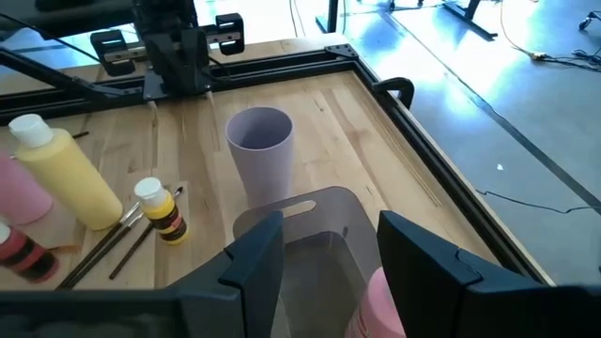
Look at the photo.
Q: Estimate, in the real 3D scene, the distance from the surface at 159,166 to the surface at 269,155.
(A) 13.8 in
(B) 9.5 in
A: (B) 9.5 in
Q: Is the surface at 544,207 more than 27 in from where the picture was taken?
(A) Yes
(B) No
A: (A) Yes
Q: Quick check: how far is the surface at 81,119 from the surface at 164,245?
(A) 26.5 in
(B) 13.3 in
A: (B) 13.3 in
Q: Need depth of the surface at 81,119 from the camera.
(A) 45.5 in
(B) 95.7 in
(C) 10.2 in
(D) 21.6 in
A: (D) 21.6 in
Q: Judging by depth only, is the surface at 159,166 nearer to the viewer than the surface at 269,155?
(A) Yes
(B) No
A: (B) No
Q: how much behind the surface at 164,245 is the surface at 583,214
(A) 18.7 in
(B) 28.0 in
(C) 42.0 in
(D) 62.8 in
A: (C) 42.0 in
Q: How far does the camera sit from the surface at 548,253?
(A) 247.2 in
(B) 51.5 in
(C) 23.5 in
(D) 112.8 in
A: (B) 51.5 in
